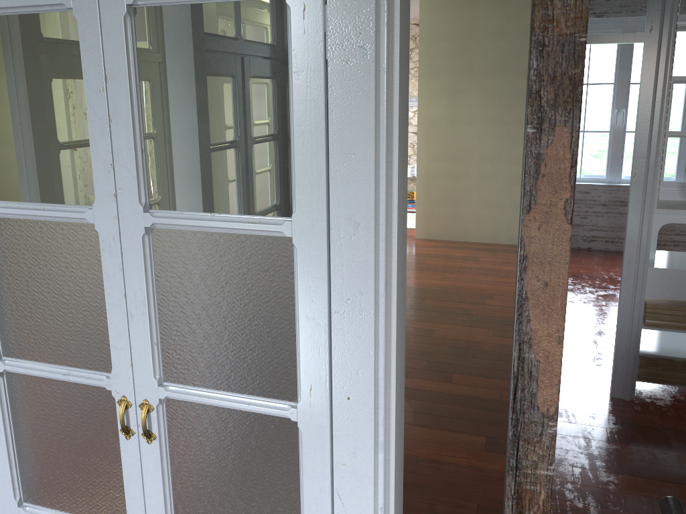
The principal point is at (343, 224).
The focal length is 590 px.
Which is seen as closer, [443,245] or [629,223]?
[629,223]

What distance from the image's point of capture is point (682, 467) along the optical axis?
302 centimetres

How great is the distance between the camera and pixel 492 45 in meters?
7.03

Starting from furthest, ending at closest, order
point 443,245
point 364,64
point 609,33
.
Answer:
1. point 443,245
2. point 609,33
3. point 364,64

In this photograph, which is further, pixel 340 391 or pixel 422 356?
pixel 422 356

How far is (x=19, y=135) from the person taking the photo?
143 centimetres

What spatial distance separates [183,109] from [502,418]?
114 inches

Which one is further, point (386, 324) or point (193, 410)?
point (193, 410)

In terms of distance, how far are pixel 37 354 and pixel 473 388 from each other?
2.90 meters

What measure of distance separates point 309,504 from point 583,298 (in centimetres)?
471

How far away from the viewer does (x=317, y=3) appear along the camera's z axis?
1.13 m

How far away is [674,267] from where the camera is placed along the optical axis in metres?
3.49

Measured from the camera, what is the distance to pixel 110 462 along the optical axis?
1.56 m

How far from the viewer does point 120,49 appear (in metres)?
1.28

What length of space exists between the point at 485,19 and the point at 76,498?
668 cm

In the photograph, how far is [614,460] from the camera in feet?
10.1

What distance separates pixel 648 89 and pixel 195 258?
294cm

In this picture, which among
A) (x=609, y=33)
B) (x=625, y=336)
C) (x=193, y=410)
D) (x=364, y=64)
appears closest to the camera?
(x=364, y=64)

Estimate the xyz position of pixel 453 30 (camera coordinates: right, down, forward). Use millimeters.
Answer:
(1331, -2325, 7122)

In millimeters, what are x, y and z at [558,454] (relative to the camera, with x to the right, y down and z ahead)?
(1137, 1220, 3131)

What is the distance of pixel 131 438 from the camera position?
150 cm

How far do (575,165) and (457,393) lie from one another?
10.6 ft

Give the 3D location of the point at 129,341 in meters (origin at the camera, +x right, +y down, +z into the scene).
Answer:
(-0.52, 0.29, 1.44)
